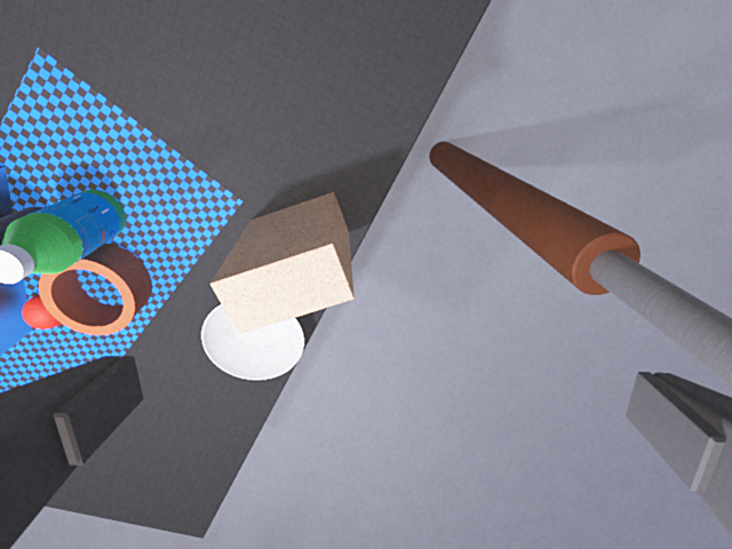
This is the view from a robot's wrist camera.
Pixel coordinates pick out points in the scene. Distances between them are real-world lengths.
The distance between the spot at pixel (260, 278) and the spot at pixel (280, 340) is 24cm.
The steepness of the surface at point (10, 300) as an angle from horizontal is 90 degrees.
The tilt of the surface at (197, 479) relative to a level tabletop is 0 degrees.
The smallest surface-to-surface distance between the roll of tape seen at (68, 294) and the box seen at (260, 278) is 15cm.
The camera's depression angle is 63 degrees.
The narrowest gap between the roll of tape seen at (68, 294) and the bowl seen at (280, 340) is 8cm.
